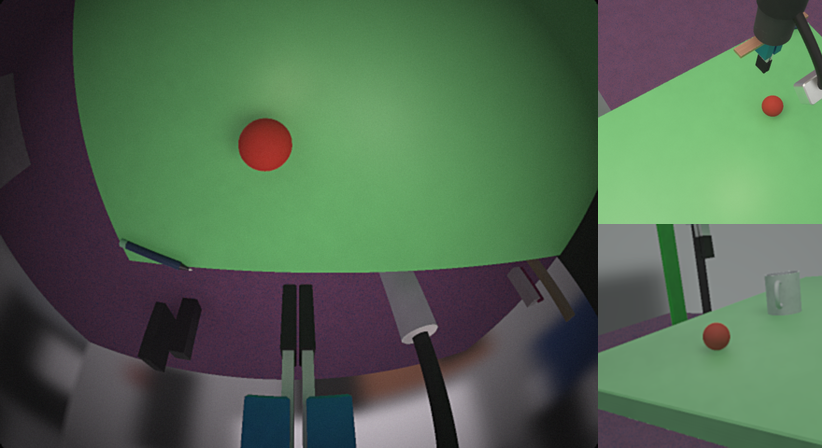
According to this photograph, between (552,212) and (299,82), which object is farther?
(552,212)

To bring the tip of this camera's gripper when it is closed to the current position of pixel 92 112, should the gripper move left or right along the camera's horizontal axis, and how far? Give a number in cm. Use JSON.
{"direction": "left", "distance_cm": 21.2}

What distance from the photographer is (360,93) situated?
16.8 cm

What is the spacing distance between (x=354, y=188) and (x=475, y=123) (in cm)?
15.6

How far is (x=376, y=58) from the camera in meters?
0.148

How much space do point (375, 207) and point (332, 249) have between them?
0.073 metres

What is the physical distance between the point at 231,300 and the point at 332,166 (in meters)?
1.961

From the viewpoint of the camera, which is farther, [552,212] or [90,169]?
[90,169]

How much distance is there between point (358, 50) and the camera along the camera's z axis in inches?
5.69

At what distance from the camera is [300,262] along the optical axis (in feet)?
0.939

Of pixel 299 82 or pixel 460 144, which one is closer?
pixel 299 82

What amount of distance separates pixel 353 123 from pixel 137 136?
206 mm

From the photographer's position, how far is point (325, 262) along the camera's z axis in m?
0.287

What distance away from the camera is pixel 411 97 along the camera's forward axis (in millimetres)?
168

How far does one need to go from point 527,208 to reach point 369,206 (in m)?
0.305

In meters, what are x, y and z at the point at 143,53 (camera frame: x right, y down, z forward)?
(-0.135, -0.148, 0.129)

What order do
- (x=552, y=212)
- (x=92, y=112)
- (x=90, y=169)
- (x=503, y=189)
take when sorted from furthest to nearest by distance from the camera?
1. (x=90, y=169)
2. (x=552, y=212)
3. (x=503, y=189)
4. (x=92, y=112)

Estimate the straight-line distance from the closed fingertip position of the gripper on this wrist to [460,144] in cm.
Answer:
22.9

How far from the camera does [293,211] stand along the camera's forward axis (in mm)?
239

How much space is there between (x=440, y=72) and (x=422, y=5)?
6.6 centimetres

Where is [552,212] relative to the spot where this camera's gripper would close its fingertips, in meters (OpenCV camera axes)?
(0.505, -0.057, 0.156)

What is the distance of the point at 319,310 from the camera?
2.070m

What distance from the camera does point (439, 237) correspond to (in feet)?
0.895

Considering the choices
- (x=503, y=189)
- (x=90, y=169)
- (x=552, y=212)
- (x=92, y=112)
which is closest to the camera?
(x=92, y=112)

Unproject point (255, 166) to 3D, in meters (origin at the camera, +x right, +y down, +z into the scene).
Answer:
(-0.032, -0.043, 0.166)

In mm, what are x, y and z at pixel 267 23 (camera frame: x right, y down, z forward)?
(-24, -155, 129)
